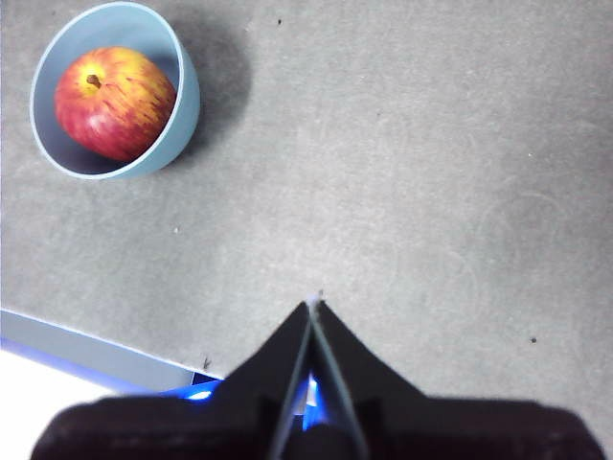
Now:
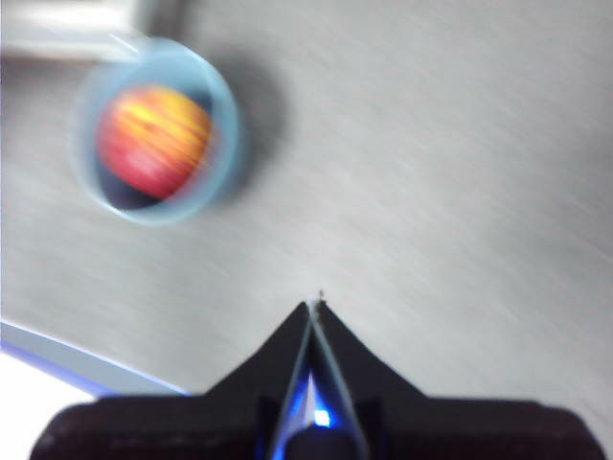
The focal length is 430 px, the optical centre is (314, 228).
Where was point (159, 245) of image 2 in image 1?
[118, 211]
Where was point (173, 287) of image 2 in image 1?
[134, 253]
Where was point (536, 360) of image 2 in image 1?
[489, 305]
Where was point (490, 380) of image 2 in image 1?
[447, 327]
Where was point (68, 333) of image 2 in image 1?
[24, 304]
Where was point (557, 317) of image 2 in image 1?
[508, 264]
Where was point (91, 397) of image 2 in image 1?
[51, 367]
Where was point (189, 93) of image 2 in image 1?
[145, 53]
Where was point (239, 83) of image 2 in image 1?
[197, 44]
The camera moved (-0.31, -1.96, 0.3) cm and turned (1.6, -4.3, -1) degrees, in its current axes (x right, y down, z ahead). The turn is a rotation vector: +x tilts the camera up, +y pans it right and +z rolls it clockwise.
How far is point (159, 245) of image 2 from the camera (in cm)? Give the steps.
Same point in image 1: (118, 211)
Lens distortion: small
Without the rotation = (118, 211) rotated by (-1.6, 4.3, 1) degrees = (156, 220)
Shift in y = 220 - 245 = -25 px
Pixels from centre = 220 - 228 = -8 px
Depth = (focal length · move down - pixels from centre · move ahead) / shift = (430 · (-1.96) - (-8) · 0.3) / (-25) = (-842.8 - (-2.4)) / (-25) = -840.4 / (-25) = 33.6 cm
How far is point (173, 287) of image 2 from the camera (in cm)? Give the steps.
Same point in image 1: (134, 253)
Lens distortion: small
Without the rotation = (134, 253) rotated by (-1.6, 4.3, 1) degrees = (170, 261)
Shift in y = 261 - 287 = -26 px
Pixels from centre = 261 - 228 = 33 px
Depth = (focal length · move down - pixels from centre · move ahead) / shift = (430 · (-1.96) - 33 · 0.3) / (-26) = (-842.8 - 9.9) / (-26) = -852.7 / (-26) = 32.8 cm
